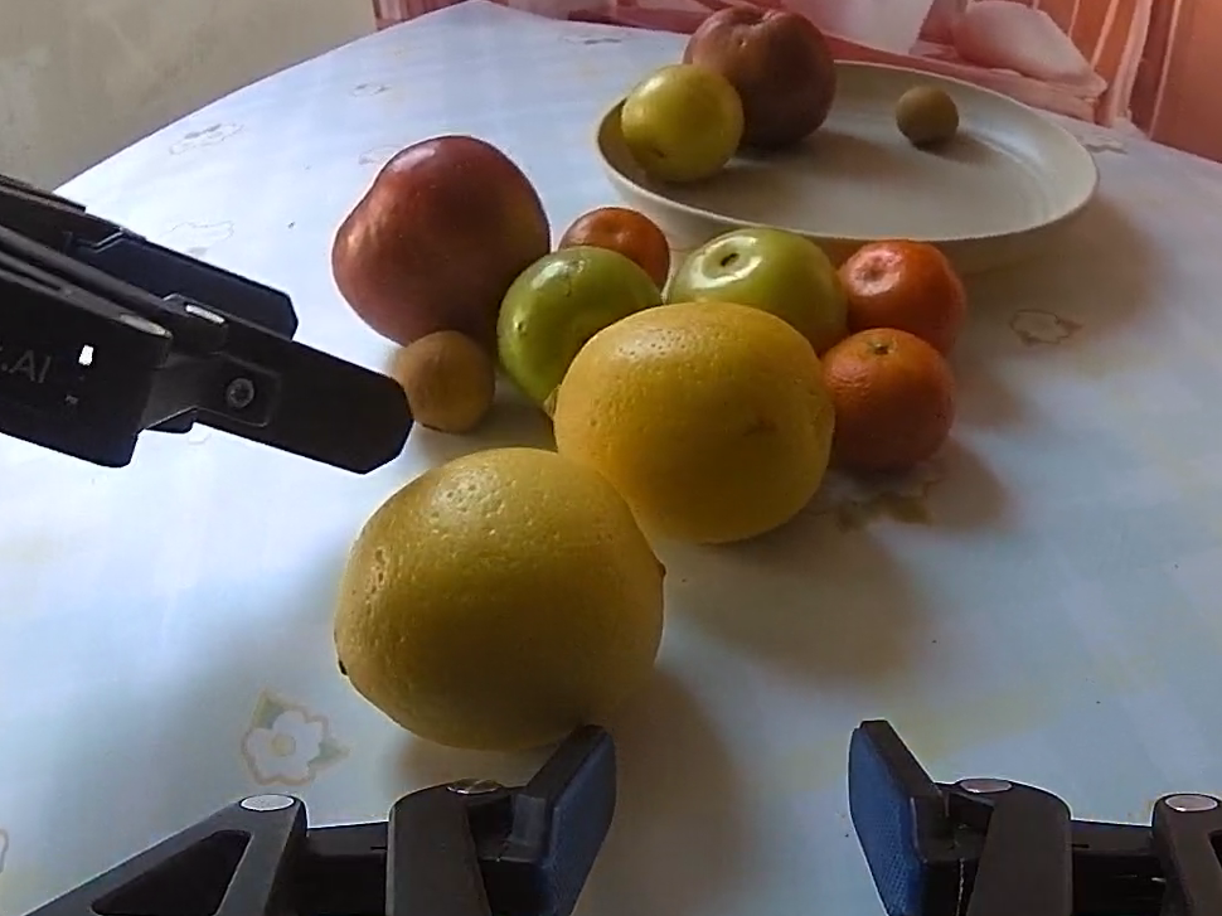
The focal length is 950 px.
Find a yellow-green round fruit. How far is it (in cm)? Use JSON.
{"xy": [496, 618], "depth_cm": 15.3}
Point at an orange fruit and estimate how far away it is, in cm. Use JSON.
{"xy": [888, 384], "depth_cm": 22.2}
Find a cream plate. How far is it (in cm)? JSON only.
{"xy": [1008, 174], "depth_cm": 36.3}
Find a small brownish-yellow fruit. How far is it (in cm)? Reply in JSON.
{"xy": [447, 373], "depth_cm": 23.7}
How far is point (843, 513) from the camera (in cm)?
22.9
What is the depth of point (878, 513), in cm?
22.9
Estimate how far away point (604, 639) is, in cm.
16.2
